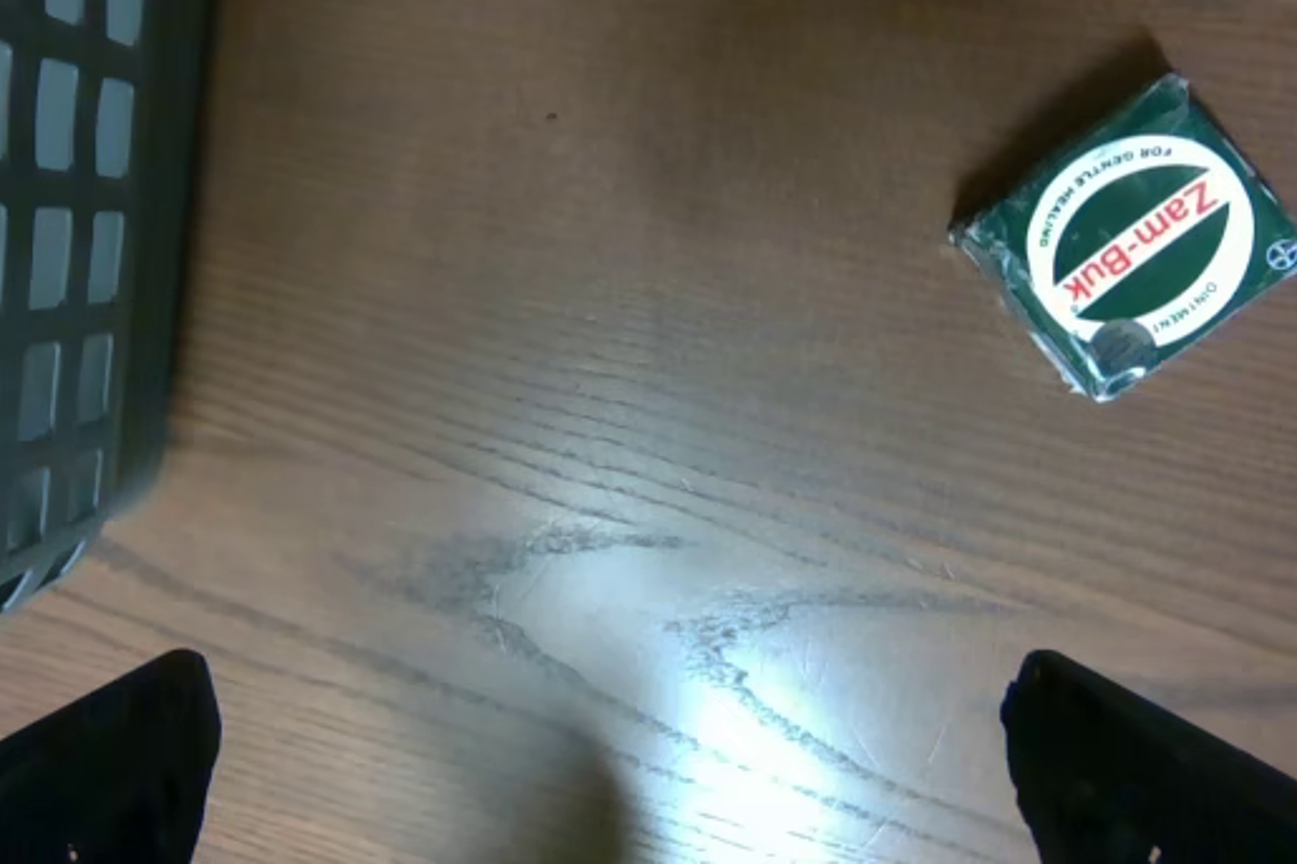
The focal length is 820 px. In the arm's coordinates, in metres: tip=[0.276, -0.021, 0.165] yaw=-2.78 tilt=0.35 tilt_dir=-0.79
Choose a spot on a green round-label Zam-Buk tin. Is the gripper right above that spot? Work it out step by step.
Green round-label Zam-Buk tin: at (1142, 238)
Going straight down, the gripper lands at: (679, 441)
Offset right in the picture ≈ 0.122 m
Offset up in the picture ≈ 0.064 m
Picture right, in the arm's axes = (cos(yaw), sin(yaw)) = (cos(-2.78), sin(-2.78)) = (-0.935, -0.354)
Picture up, in the arm's axes = (-sin(yaw), cos(yaw)) = (0.354, -0.935)
Move = offset right × picture right + offset up × picture up = 0.122 × (-0.935, -0.354) + 0.064 × (0.354, -0.935) = (-0.091, -0.103) m
Goal = tip + move = (0.276, -0.021) + (-0.091, -0.103) = (0.185, -0.124) m
Length of the move = √((-0.091)² + (-0.103)²) = 0.137 m
Lined up (within 0.02 m)? 0.137 ≥ 0.02, so no
